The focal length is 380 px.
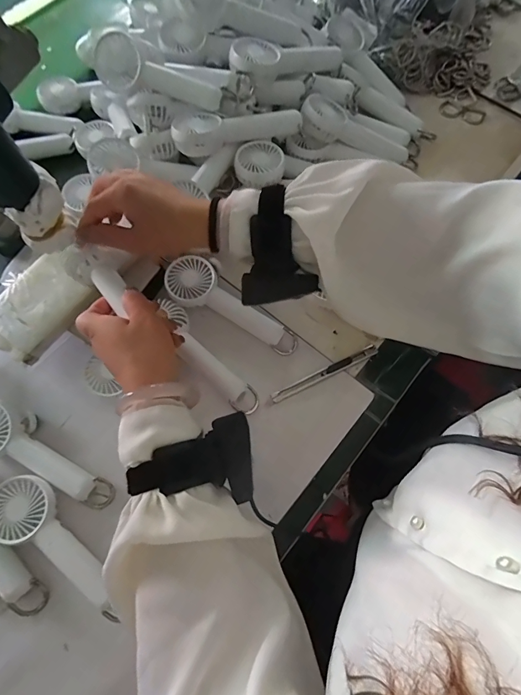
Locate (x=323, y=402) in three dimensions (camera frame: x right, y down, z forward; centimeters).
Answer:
(6.7, 5.9, 40.9)

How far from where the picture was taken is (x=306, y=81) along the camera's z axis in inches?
18.32

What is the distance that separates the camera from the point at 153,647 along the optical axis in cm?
24.7

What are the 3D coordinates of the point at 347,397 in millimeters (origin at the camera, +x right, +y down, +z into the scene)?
(92, 53, 411)

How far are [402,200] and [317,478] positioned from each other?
0.869ft

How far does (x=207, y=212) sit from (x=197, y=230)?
18 mm

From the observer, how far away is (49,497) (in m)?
0.360

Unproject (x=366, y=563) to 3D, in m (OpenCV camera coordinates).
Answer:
(0.073, 0.148, 0.263)

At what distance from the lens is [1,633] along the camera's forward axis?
0.346 m

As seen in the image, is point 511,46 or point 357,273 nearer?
point 357,273

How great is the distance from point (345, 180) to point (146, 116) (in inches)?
10.99

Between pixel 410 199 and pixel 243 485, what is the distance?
267 mm

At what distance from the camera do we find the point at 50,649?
1.117ft

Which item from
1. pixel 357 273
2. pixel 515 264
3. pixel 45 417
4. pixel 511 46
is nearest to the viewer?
pixel 515 264

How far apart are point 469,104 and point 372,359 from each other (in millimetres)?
410

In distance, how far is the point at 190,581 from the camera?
255mm

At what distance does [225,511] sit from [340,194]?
0.257 m

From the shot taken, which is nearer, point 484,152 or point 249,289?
point 249,289

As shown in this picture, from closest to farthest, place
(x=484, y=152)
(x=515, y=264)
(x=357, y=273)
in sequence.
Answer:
(x=515, y=264) < (x=357, y=273) < (x=484, y=152)

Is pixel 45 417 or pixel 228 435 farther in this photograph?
pixel 45 417

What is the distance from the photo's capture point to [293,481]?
37.7 centimetres

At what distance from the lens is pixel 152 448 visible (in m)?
0.293

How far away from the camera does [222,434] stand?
0.330 metres
